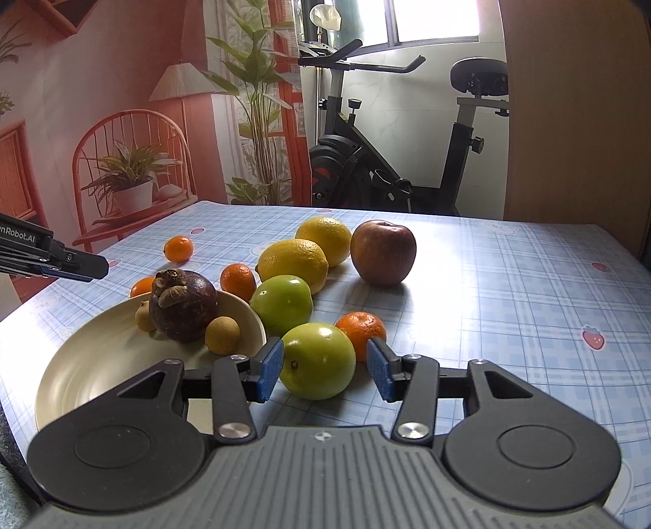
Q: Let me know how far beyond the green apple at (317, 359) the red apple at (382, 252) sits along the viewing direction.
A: Depth difference is 9.9 centimeters.
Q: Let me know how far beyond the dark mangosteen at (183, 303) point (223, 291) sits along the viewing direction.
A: Depth difference is 4.2 centimeters.
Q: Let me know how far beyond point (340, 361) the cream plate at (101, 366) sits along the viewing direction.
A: Depth difference is 3.8 centimeters.
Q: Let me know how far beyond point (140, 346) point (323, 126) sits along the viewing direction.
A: Depth difference is 108.5 centimeters.
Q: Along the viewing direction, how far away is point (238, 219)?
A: 52.5 centimeters from the camera.
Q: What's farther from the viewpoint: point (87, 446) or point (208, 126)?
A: That would be point (208, 126).
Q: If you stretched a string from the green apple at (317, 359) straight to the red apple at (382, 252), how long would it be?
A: ~13.0 centimeters
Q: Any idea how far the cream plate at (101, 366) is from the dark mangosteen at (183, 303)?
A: Roughly 10.4 centimeters.
